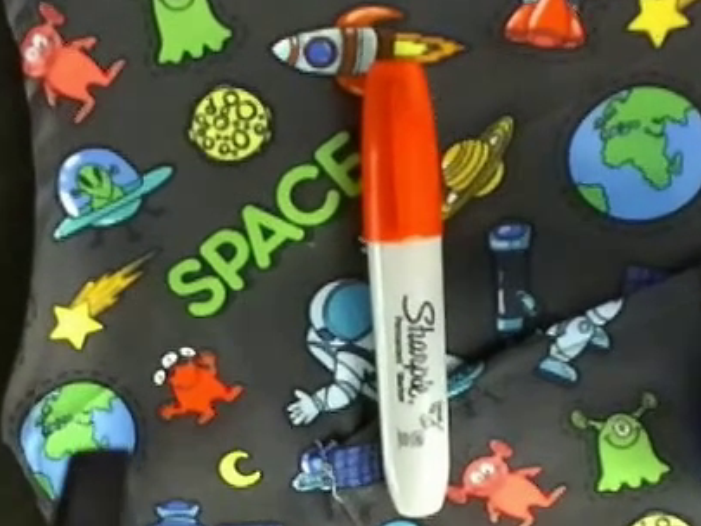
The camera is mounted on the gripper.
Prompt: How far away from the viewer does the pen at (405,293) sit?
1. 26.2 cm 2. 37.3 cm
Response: 2.

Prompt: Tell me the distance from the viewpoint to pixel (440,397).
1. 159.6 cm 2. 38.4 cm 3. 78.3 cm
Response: 2.

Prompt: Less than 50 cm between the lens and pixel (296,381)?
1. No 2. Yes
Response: 2.

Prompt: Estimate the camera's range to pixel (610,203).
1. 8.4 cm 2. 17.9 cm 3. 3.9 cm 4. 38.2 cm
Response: 4.

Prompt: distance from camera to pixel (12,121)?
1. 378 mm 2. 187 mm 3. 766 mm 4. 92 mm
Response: 1.

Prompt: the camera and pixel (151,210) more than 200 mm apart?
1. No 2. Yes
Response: 2.

